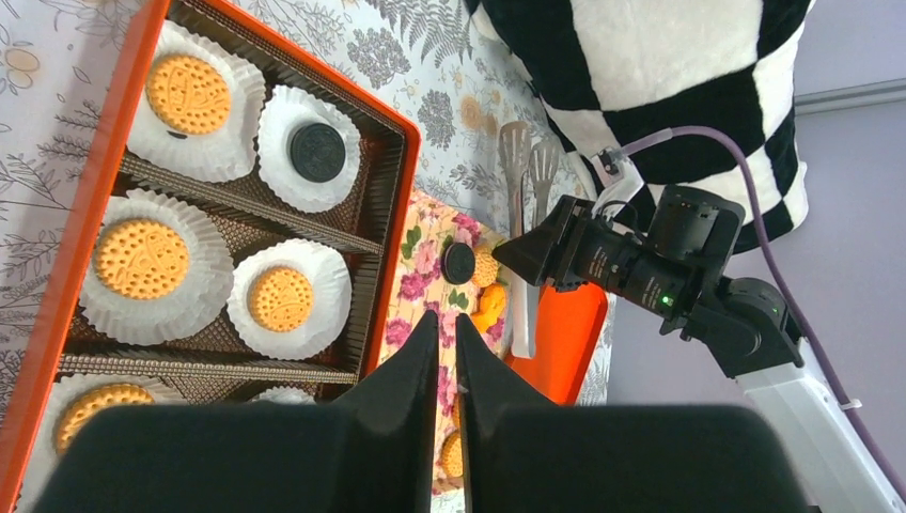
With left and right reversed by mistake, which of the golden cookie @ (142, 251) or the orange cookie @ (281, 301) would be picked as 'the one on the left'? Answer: the orange cookie
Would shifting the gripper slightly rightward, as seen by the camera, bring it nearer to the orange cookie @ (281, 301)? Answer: no
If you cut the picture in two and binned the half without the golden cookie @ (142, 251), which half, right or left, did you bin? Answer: right
